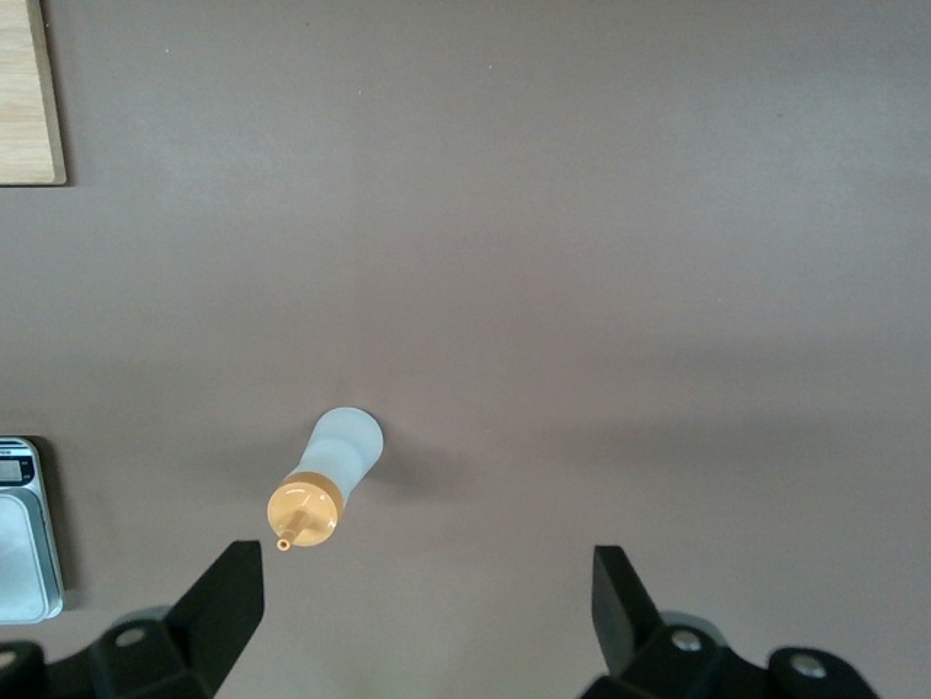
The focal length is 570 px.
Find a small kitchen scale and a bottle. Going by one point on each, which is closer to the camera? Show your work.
Small kitchen scale: pixel (31, 574), depth: about 57.1 cm
Bottle: pixel (346, 443), depth: about 49.7 cm
Depths: 49.7 < 57.1
Closer: bottle
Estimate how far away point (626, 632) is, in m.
0.118
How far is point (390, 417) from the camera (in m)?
0.567
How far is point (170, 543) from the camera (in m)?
0.602
